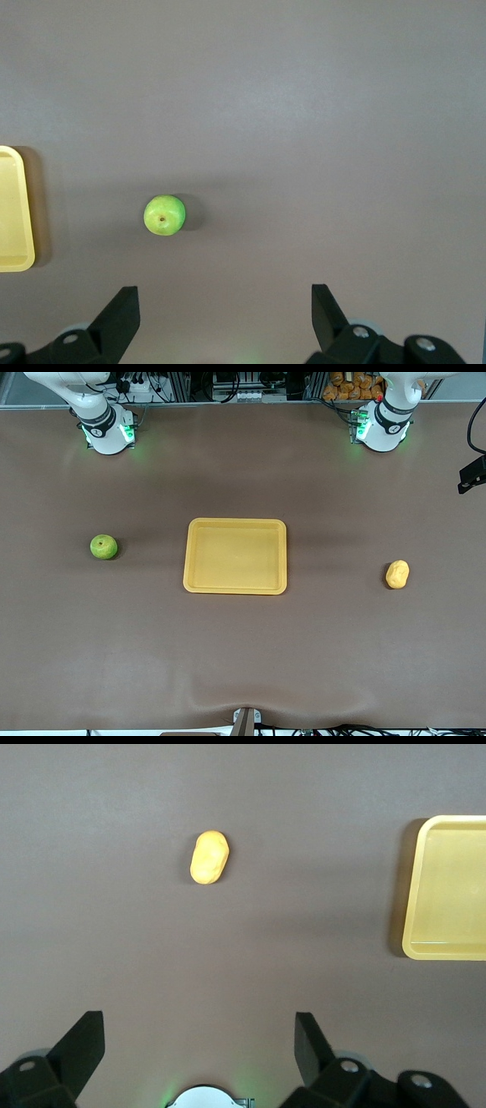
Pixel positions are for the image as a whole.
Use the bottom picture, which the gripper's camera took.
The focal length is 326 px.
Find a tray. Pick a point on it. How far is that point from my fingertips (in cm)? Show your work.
Where the fingertips would meet: at (200, 1033), depth ≈ 16.4 cm
Tray: at (450, 890), depth ≈ 58.5 cm
Ahead = object depth − fingertip depth = 58.5 − 16.4 = 42.1 cm
Right of the fingertips ≈ 42.8 cm
Down from the fingertips ≈ -9.8 cm
Straight-line distance = √(ahead² + right² + down²) = √(42.1² + 42.8² + (-9.8)²) = 60.8 cm
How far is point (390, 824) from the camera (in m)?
0.57
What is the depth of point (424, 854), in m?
0.57
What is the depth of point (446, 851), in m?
0.57
